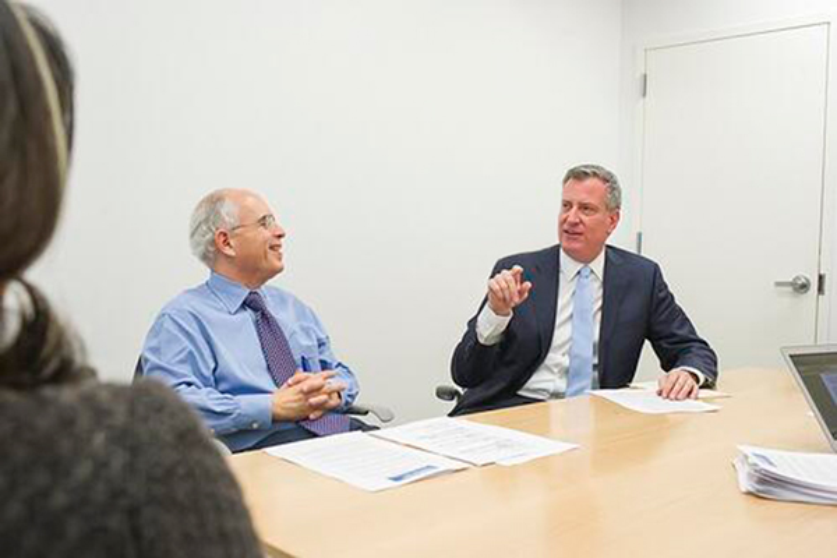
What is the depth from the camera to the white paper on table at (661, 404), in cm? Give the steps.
Edge pixels: (590, 393), (719, 409)
Actual span across the line of sight: about 36.2 cm
Span in pixels = sqrt((719 - 590)^2 + (409 - 393)^2) = 130 px
Focal length: about 820 px
Depth = focal length * actual span / span in pixels = 820 * 36.2 / 130 = 228.3 cm
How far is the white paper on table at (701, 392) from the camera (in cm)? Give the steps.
Edge pixels: (632, 383), (728, 396)
Actual span across the line of sight: about 29.5 cm
Span in pixels = sqrt((728 - 632)^2 + (396 - 383)^2) = 97 px
Depth = focal length * actual span / span in pixels = 820 * 29.5 / 97 = 249.4 cm
